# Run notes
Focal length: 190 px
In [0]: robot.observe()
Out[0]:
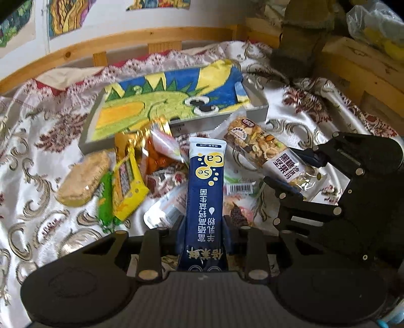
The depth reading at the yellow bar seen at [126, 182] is 8 inches.
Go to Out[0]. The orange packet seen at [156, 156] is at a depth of 9 inches.
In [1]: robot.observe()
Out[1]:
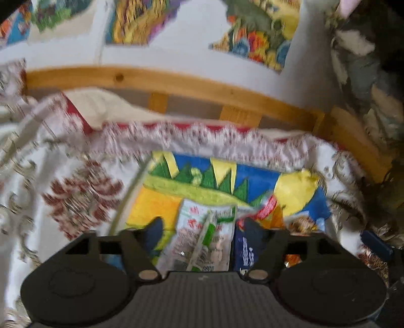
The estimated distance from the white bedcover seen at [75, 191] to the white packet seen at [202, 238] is 9 inches.
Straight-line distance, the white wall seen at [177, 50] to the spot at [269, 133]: 13 inches.
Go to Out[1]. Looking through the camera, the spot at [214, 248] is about 9 inches away.
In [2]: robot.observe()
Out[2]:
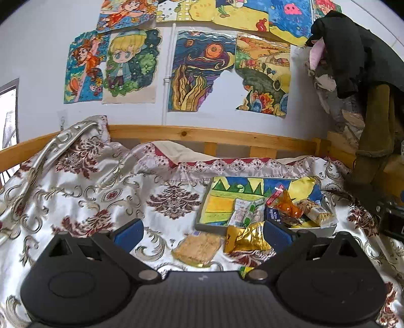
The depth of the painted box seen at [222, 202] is 22 inches.
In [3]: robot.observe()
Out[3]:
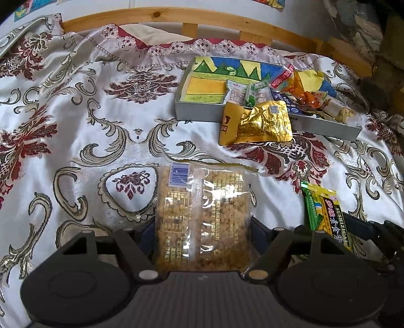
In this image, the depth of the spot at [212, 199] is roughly 5 inches.
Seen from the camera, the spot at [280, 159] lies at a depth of 8 inches.
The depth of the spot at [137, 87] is 14 inches.
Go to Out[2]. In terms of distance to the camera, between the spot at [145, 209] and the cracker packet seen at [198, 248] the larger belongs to the spot at [145, 209].
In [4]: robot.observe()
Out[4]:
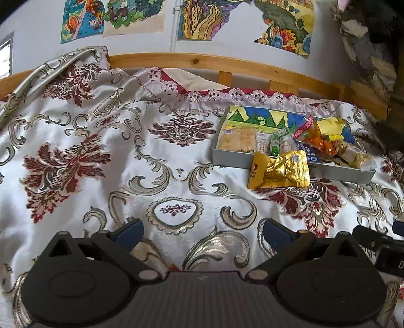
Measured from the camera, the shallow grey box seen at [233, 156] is 13 inches away.
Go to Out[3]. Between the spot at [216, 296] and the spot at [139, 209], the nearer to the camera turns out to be the spot at [216, 296].
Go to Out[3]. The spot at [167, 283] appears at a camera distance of 2 inches.
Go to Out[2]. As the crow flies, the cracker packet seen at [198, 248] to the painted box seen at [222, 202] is 9 inches.
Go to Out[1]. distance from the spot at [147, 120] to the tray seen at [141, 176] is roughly 6 inches
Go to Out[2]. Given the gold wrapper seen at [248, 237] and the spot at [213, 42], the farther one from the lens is the spot at [213, 42].
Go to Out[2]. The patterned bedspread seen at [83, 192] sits 17 inches from the camera.
